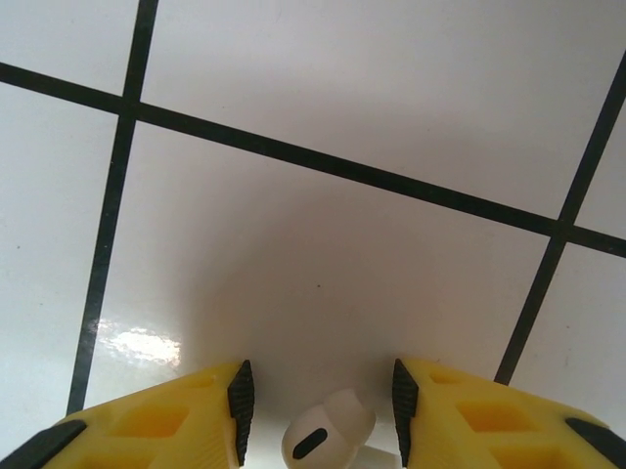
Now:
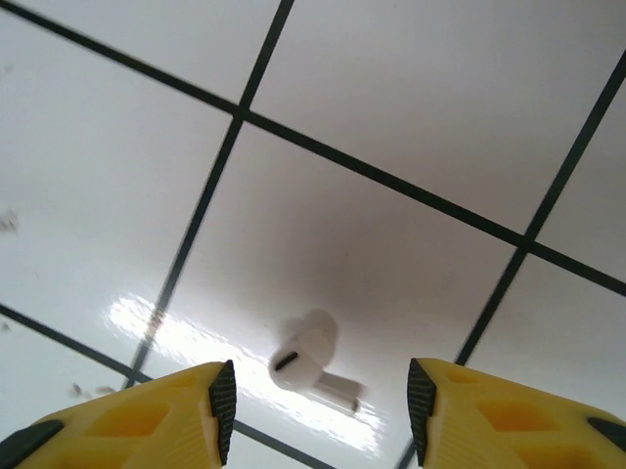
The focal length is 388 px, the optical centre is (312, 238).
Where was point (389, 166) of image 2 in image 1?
[355, 152]
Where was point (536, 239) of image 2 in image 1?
[576, 223]
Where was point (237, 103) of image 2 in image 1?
[119, 93]
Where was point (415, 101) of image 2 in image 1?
[376, 50]
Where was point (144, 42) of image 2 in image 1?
out of view
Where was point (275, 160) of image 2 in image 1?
[191, 169]
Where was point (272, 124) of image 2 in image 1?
[176, 118]
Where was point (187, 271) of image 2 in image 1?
[102, 341]
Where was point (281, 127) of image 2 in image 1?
[190, 120]
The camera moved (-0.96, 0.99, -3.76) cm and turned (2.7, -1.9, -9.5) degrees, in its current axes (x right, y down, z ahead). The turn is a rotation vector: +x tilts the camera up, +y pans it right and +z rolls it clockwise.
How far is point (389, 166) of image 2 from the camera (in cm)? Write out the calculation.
Match in image 1: (355, 152)
Lens distortion: small
Corrected for the turn = (355, 152) rotated by (-2.7, 1.9, 9.5) degrees = (380, 180)
Disparity in y = 180 - 166 = 14 px
Pixels from centre = 180 - 238 = -58 px
Depth = (focal length · move down - pixels from centre · move ahead) / disparity = (388 · 0.99 - (-58) · (-3.76)) / 14 = (384.12 - 218.08) / 14 = 166.04 / 14 = 11.9 cm
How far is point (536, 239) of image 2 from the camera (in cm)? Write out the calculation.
Match in image 1: (576, 223)
Lens distortion: small
Corrected for the turn = (576, 223) rotated by (-2.7, 1.9, 9.5) degrees = (593, 287)
Disparity in x = 593 - 536 = 57 px
Pixels from centre = 593 - 312 = 281 px
Depth = (focal length · move right - pixels from centre · move ahead) / disparity = (388 · (-0.96) - 281 · (-3.76)) / 57 = (-372.48 - (-1056.56)) / 57 = 684.08 / 57 = 12.0 cm
